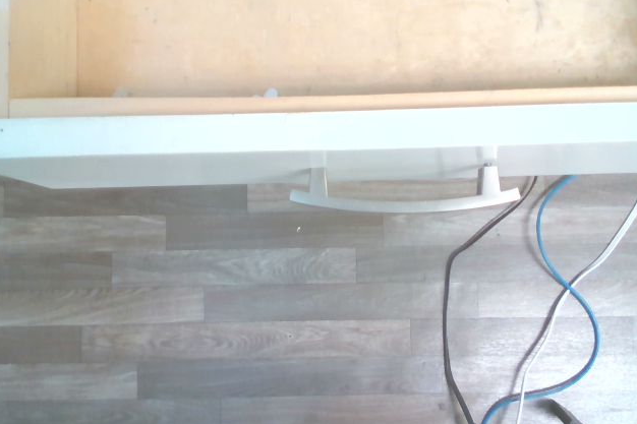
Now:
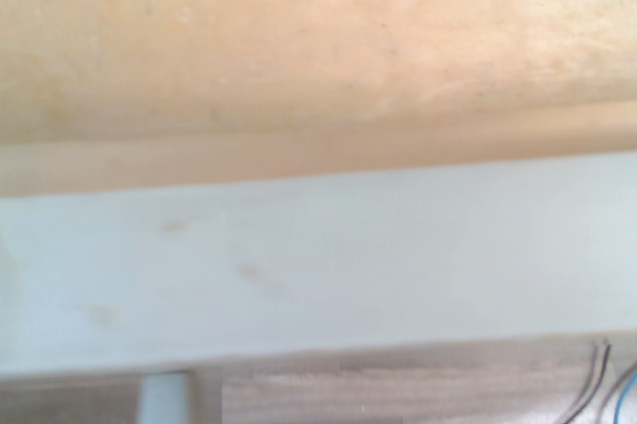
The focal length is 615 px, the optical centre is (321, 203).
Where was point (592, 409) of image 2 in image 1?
[523, 208]
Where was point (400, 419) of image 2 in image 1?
[380, 211]
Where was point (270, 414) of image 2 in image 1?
[283, 204]
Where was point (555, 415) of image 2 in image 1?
[495, 211]
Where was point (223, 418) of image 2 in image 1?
[248, 206]
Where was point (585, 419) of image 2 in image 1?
[517, 216]
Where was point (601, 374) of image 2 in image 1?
[532, 185]
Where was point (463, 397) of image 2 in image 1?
[428, 197]
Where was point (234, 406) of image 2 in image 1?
[257, 197]
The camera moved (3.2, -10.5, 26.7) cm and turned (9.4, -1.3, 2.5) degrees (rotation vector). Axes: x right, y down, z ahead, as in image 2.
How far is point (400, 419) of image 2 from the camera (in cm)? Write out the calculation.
In image 1: (380, 211)
Lens distortion: small
With the camera's turn undone = (380, 211) rotated by (-9.4, 1.3, -2.5) degrees = (398, 310)
Disparity in y = 310 − 419 = -109 px
Pixels from centre = 310 − 203 = 107 px
Depth = (focal length × move down − pixels from centre × move ahead) ÷ disparity = (615 × (-10.5) − 107 × 26.7) ÷ (-109) = (-6457.5 − 2856.9) ÷ (-109) = -9314.4 ÷ (-109) = 85.5 cm
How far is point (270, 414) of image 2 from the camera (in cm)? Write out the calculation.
In image 1: (283, 204)
Lens distortion: small
With the camera's turn undone = (283, 204) rotated by (-9.4, 1.3, -2.5) degrees = (299, 307)
Disparity in y = 307 − 414 = -107 px
Pixels from centre = 307 − 203 = 104 px
Depth = (focal length × move down − pixels from centre × move ahead) ÷ disparity = (615 × (-10.5) − 104 × 26.7) ÷ (-107) = (-6457.5 − 2776.8) ÷ (-107) = -9234.3 ÷ (-107) = 86.3 cm
